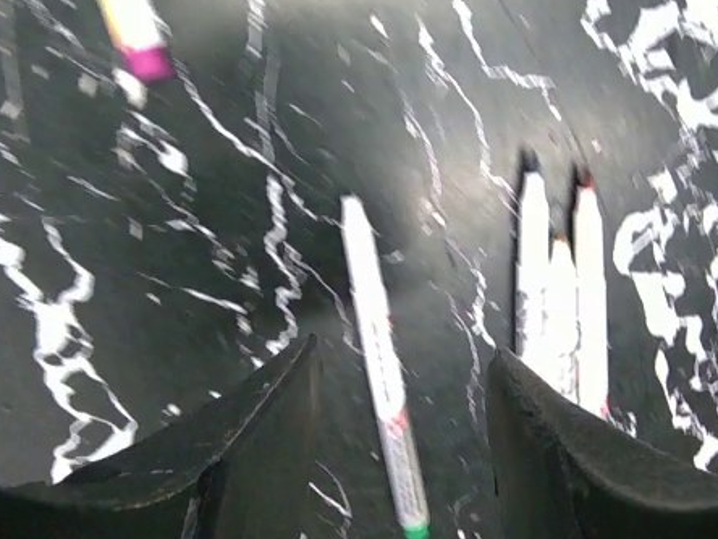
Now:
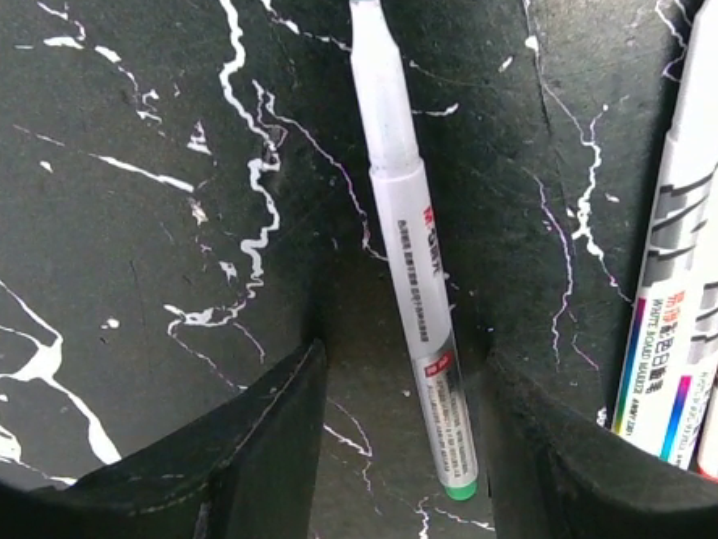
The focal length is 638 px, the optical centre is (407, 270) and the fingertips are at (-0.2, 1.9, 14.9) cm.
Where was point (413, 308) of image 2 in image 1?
[380, 381]
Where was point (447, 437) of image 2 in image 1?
[405, 481]
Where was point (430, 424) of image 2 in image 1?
[392, 471]
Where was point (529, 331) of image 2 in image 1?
[453, 399]
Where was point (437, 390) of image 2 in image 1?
[397, 442]
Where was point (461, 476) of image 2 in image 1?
[418, 518]
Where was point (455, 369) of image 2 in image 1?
[408, 429]
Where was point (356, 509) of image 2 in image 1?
out of view
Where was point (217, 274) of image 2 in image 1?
[248, 366]
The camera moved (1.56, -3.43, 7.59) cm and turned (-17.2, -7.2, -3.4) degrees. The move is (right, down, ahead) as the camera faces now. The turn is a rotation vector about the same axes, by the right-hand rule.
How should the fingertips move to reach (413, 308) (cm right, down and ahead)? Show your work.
Match in image 1: (380, 381)
Lens distortion: small
Corrected for the turn = (380, 381) rotated by (17.2, 7.2, 3.4) degrees = (460, 188)
Disparity in y = 188 − 308 = -120 px
Pixels from centre = 188 − 270 = -82 px
Depth = (focal length × move down − pixels from centre × move ahead) / disparity = (638 × (-3.43) − (-82) × 7.59) / (-120) = (-2188.34 − (-622.38)) / (-120) = -1565.96 / (-120) = 13.0 cm
Right of the camera = (x − centre x) × depth / focal length = (413 − 407) × 13.0 / 638 = 0.1 cm
Down from the camera = (y − centre y) × depth / focal length = (308 − 270) × 13.0 / 638 = 0.8 cm
From the fingertips = (right, down, depth) − fingertips = (0.1, 0.8, 13.0) − (-0.2, 1.9, 14.9) = (0.3, -1.1, -1.9) cm
Would closing now pinch that exact spot? no
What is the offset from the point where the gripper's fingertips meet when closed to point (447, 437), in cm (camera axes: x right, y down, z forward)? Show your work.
Match in image 1: (405, 481)
Lens distortion: small
Corrected for the turn = (405, 481) rotated by (17.2, 7.2, 3.4) degrees = (478, 285)
Disparity in y = 285 − 437 = -152 px
Pixels from centre = 285 − 270 = 15 px
Depth = (focal length × move down − pixels from centre × move ahead) / disparity = (638 × (-3.43) − 15 × 7.59) / (-152) = (-2188.34 − 113.85) / (-152) = -2302.19 / (-152) = 15.1 cm
Right of the camera = (x − centre x) × depth / focal length = (447 − 407) × 15.1 / 638 = 0.9 cm
Down from the camera = (y − centre y) × depth / focal length = (437 − 270) × 15.1 / 638 = 4.0 cm
From the fingertips = (right, down, depth) − fingertips = (0.9, 4.0, 15.1) − (-0.2, 1.9, 14.9) = (1.1, 2.1, 0.2) cm
Would closing now pinch that exact spot? maybe
